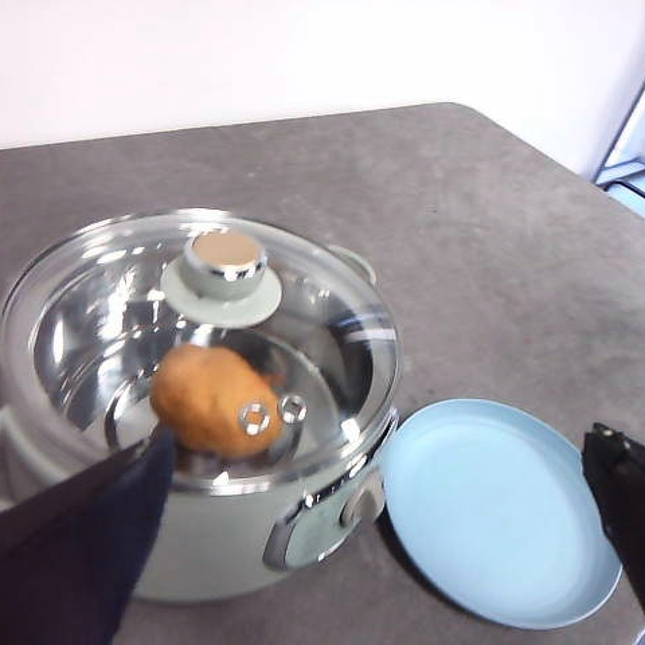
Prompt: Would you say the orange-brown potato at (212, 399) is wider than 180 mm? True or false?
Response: False

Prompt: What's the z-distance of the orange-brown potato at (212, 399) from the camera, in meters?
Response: 0.380 m

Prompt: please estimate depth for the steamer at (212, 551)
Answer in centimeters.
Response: 33.3 cm

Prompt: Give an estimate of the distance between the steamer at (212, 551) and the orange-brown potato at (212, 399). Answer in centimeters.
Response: 9.1 cm

